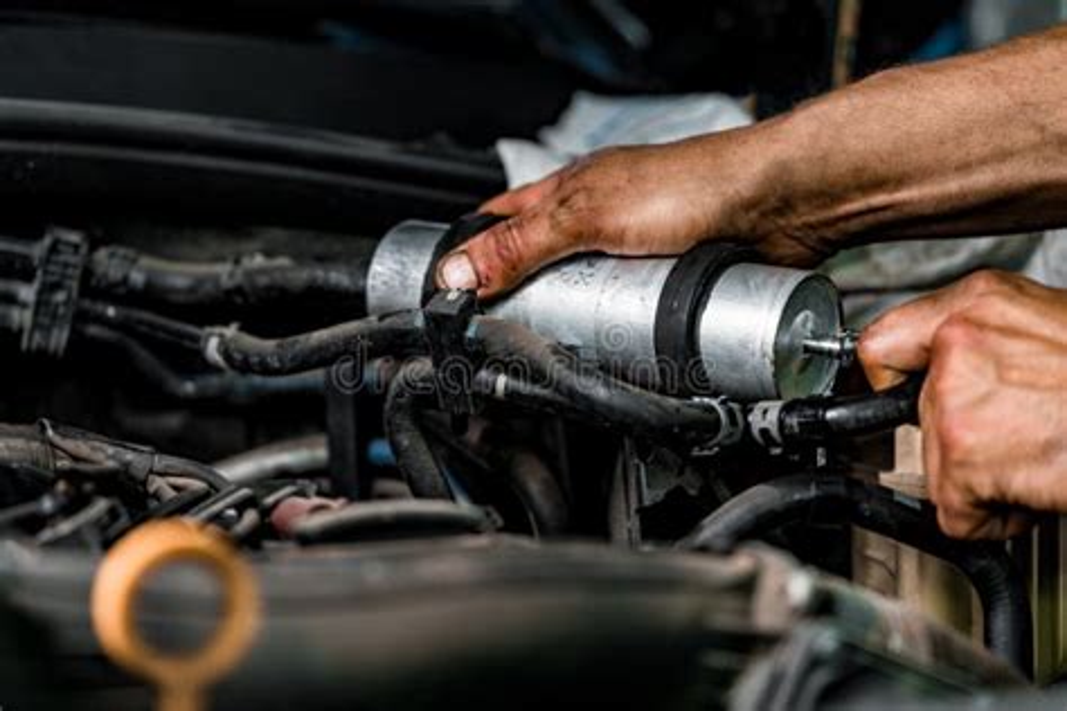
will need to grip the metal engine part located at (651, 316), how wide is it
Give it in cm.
About 5.0 cm.
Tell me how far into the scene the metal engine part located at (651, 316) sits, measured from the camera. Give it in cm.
Estimated at 90.6 cm.
